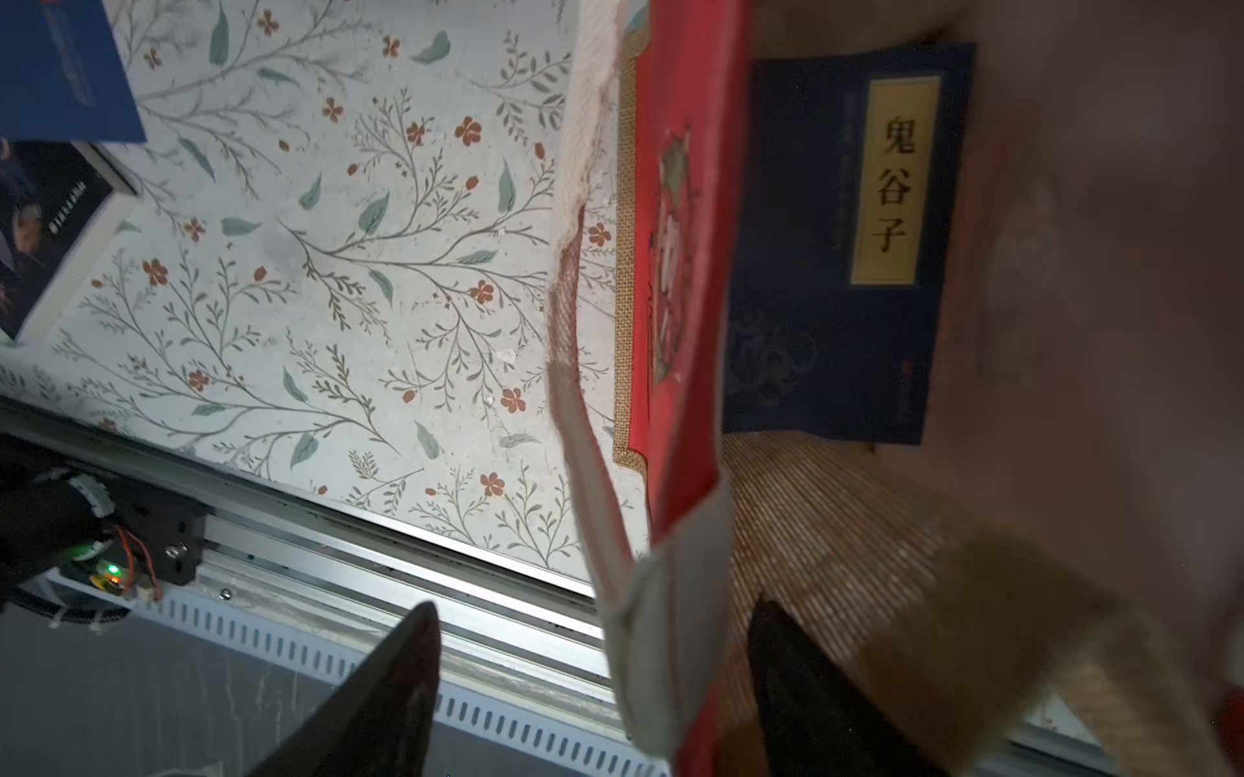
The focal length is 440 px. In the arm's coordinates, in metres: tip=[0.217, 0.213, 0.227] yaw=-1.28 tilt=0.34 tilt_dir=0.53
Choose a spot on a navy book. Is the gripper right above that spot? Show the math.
Navy book: pixel (857, 122)
Where the gripper would land: (632, 419)
Gap right in the picture ≈ 0.094 m
Gap up in the picture ≈ 0.140 m
Picture right, in the arm's axes = (cos(yaw), sin(yaw)) = (cos(-1.28), sin(-1.28)) = (0.287, -0.958)
Picture up, in the arm's axes = (-sin(yaw), cos(yaw)) = (0.958, 0.287)
Move = gap right × picture right + gap up × picture up = 0.094 × (0.287, -0.958) + 0.140 × (0.958, 0.287) = (0.161, -0.050) m
New position = tip + move = (0.217, 0.213) + (0.161, -0.050) = (0.378, 0.163) m
Distance to move = √(0.161² + (-0.050)²) = 0.169 m
Lined up (within 0.02 m)? 0.169 ≥ 0.02, so no
